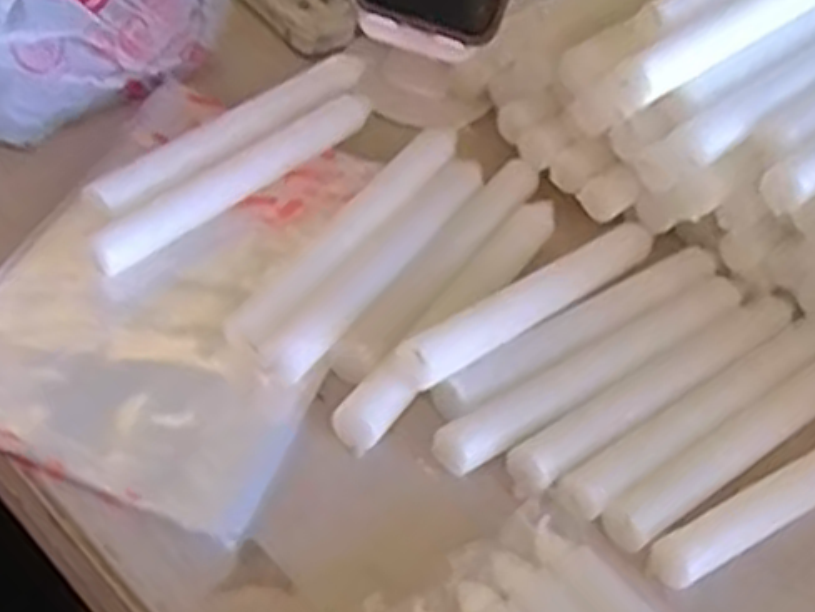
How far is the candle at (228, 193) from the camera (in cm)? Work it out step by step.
Edge pixels: (96, 261), (364, 101)
True size ≈ 15.8 cm
Size in the image = sqrt((364 - 96)^2 + (261 - 101)^2) = 312 px
Focal length ≈ 1110 px
Depth = focal length * true size / size in the image = 1110 * 15.8 / 312 = 56.2 cm
